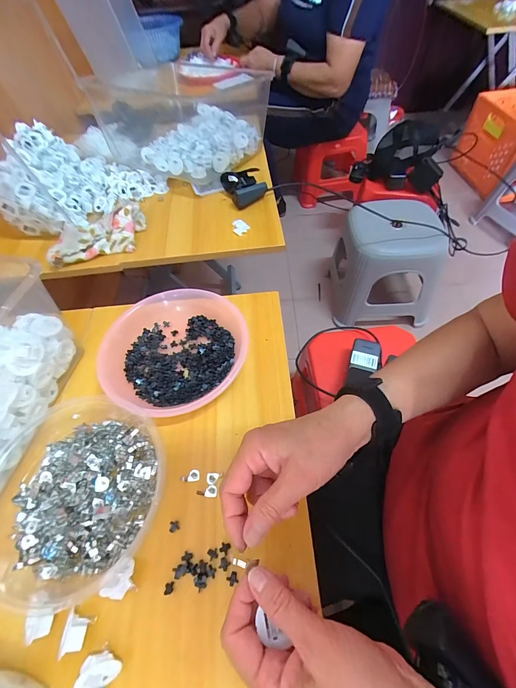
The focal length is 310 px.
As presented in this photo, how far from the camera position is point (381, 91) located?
1378mm

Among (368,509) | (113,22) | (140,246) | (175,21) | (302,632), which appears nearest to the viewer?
(302,632)

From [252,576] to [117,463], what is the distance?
7.75 inches

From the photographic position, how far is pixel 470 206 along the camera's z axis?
1.44 meters

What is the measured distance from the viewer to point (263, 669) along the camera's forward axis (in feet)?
0.61

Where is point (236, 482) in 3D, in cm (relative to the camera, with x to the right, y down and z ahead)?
(-1.7, 11.0, 24.4)

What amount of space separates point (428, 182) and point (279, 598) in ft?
3.86

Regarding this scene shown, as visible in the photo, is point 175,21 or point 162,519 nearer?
point 162,519

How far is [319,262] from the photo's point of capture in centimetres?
121.0

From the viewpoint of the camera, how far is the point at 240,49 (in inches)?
39.30

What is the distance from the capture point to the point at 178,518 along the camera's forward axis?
0.31 meters

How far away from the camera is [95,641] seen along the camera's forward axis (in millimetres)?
264

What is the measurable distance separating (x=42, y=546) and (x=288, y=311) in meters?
0.93

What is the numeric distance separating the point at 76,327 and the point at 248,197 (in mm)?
405

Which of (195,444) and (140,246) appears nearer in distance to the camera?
(195,444)

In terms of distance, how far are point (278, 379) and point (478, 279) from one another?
1103 mm

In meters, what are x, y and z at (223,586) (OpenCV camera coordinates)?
(-0.031, 0.219, 0.277)

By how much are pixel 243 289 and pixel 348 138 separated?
76.8 centimetres

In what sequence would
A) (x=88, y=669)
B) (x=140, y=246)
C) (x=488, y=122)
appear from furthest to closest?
1. (x=488, y=122)
2. (x=140, y=246)
3. (x=88, y=669)

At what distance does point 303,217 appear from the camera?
140.8 centimetres

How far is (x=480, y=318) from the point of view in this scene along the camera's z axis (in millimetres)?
317

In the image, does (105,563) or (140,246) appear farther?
(140,246)

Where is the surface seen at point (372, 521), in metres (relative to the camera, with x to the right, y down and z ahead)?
(0.130, 0.200, 0.346)
